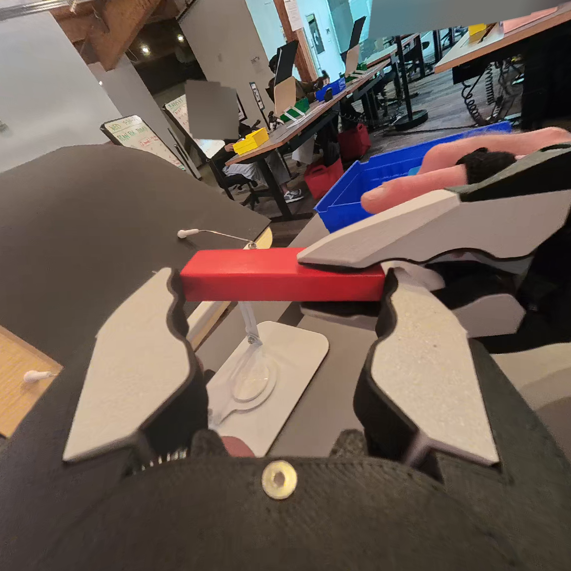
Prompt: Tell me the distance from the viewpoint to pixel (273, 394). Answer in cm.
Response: The depth is 37.8 centimeters.

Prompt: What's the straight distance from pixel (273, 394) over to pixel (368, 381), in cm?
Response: About 33.3 centimeters, straight-line.

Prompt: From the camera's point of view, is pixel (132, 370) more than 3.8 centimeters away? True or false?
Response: true

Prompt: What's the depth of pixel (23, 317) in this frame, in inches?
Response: It's roughly 9.6 inches from the lens.

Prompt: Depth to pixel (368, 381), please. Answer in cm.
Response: Estimated at 7.1 centimeters.

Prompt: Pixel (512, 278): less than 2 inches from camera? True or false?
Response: false

